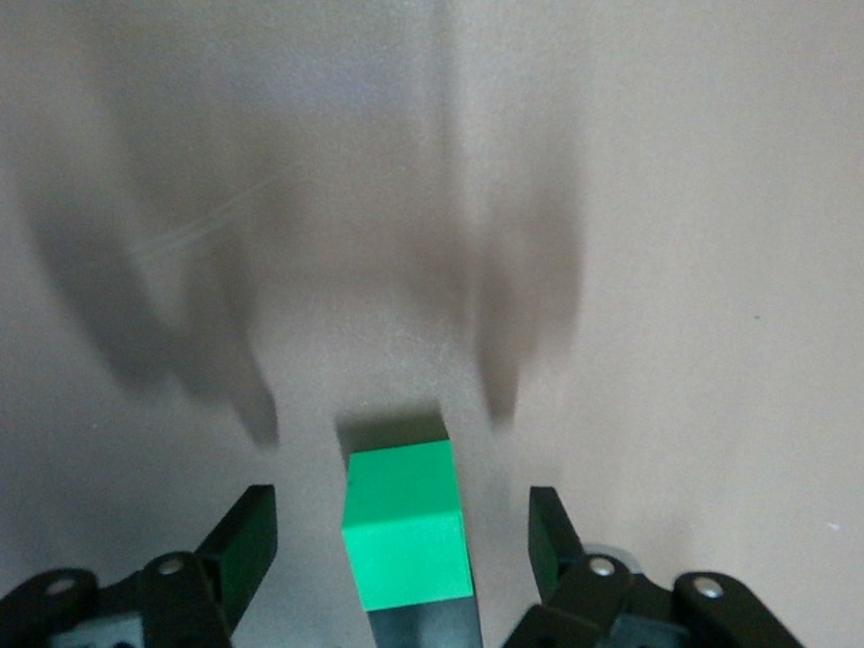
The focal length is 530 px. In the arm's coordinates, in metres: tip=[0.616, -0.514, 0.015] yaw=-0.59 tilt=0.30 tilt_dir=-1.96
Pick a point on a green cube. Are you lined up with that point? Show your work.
Green cube: pixel (404, 524)
Spot straight below the gripper: (403, 527)
Error right in the image ≈ 0.001 m
Error up in the image ≈ 0.019 m
Image right, in the arm's axes = (cos(yaw), sin(yaw)) = (cos(-0.59), sin(-0.59)) = (0.831, -0.556)
Image up, in the arm's axes = (-sin(yaw), cos(yaw)) = (0.556, 0.831)
Move = error right × image right + error up × image up = 0.001 × (0.831, -0.556) + 0.019 × (0.556, 0.831) = (0.011, 0.015) m
New position = tip + move = (0.616, -0.514) + (0.011, 0.015) = (0.627, -0.499) m
Length of the move = √(0.011² + 0.015²) = 0.019 m
Lined up (within 0.02 m)? 0.019 < 0.02, so yes
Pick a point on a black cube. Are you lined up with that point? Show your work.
Black cube: pixel (425, 629)
Spot straight below the gripper: (403, 527)
Error right in the image ≈ 0.006 m
Error up in the image ≈ -0.021 m
Image right, in the arm's axes = (cos(yaw), sin(yaw)) = (cos(-0.59), sin(-0.59)) = (0.831, -0.556)
Image up, in the arm's axes = (-sin(yaw), cos(yaw)) = (0.556, 0.831)
Move = error right × image right + error up × image up = 0.006 × (0.831, -0.556) + (-0.021) × (0.556, 0.831) = (-0.007, -0.021) m
New position = tip + move = (0.616, -0.514) + (-0.007, -0.021) = (0.609, -0.535) m
Length of the move = √((-0.007)² + (-0.021)²) = 0.022 m
Lined up (within 0.02 m)? 0.022 ≥ 0.02, so no
